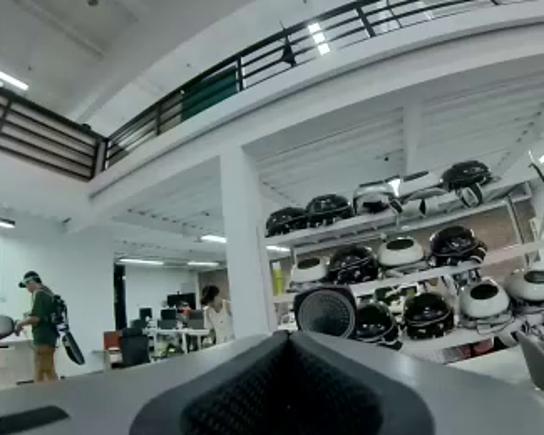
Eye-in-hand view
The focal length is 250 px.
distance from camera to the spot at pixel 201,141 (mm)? 2269 millimetres.
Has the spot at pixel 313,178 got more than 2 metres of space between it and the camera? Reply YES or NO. YES.
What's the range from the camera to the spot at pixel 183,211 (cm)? 408.5 centimetres.
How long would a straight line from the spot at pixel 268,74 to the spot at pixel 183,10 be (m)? 2.278 metres.
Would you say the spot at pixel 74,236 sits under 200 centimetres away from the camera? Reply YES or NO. NO.
